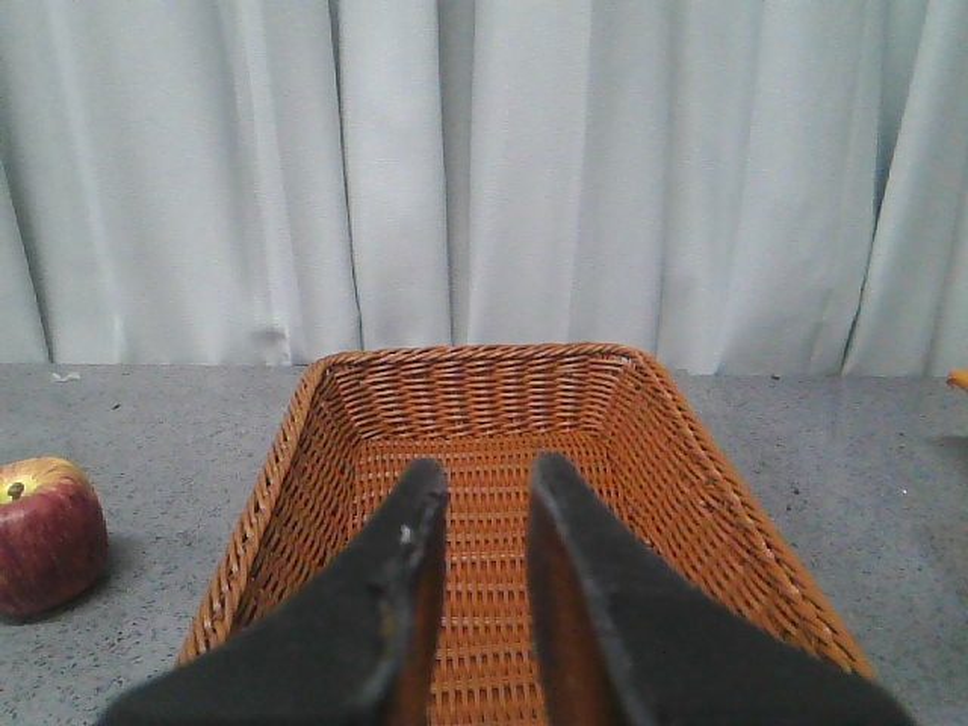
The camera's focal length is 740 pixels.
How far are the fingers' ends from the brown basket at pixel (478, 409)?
415 mm
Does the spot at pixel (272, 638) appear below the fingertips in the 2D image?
yes
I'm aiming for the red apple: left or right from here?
left
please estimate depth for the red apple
361 mm
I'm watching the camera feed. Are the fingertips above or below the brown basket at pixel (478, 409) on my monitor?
below
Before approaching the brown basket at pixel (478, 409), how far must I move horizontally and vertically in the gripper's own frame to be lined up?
right 1 mm and down 165 mm
